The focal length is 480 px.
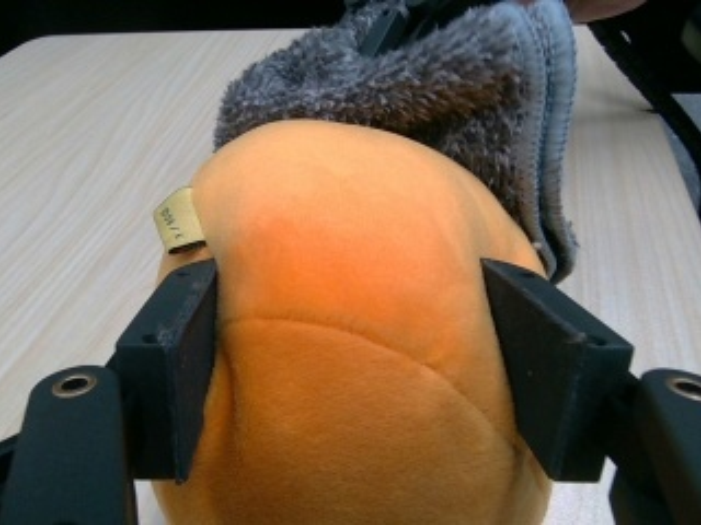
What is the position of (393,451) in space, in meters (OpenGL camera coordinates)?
(0.006, -0.029, -0.074)

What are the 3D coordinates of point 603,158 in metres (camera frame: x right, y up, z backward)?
(0.140, 0.058, -0.279)

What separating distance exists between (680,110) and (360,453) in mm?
333

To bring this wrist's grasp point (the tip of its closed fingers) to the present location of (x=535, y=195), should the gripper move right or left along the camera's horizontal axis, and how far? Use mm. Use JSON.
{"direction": "right", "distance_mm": 50}

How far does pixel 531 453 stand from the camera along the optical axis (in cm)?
8.3

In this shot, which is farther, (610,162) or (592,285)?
(610,162)

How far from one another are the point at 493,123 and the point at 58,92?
1.378 feet

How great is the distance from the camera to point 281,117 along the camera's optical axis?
0.473 ft

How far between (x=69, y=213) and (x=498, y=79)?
260mm

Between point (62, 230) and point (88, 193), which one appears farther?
point (88, 193)

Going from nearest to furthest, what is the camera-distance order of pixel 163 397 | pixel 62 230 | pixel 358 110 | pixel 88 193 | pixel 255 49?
1. pixel 163 397
2. pixel 358 110
3. pixel 62 230
4. pixel 88 193
5. pixel 255 49

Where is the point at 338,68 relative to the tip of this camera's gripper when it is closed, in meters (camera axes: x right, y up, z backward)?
(-0.003, 0.066, -0.030)

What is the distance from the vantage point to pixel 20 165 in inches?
12.61

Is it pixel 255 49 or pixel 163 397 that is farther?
pixel 255 49

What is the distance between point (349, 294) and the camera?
3.06 inches

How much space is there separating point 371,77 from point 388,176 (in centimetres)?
5.7

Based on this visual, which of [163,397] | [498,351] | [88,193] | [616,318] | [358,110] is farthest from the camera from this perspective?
[88,193]

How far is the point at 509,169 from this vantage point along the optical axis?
0.130m

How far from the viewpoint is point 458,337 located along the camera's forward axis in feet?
0.260

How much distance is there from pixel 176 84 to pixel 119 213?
17.1 centimetres

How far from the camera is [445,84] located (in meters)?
0.126

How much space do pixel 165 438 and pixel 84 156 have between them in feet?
1.060

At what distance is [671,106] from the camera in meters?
0.307

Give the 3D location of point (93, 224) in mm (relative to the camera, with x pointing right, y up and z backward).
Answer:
(-152, 23, -267)

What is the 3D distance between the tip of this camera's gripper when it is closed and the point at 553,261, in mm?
64

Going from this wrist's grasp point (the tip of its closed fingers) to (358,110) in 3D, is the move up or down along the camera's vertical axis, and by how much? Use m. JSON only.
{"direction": "up", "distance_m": 0.051}

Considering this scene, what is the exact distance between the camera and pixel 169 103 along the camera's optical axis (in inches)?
14.42
